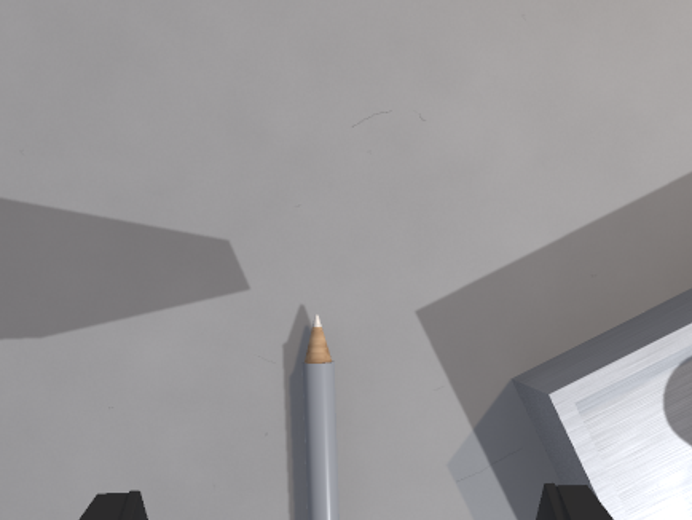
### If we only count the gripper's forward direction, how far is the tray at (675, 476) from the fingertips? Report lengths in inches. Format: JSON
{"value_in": 2.4}

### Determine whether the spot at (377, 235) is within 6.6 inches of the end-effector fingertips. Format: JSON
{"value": true}

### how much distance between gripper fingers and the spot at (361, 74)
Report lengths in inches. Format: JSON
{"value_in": 5.4}

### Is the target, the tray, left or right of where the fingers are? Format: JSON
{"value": "right"}

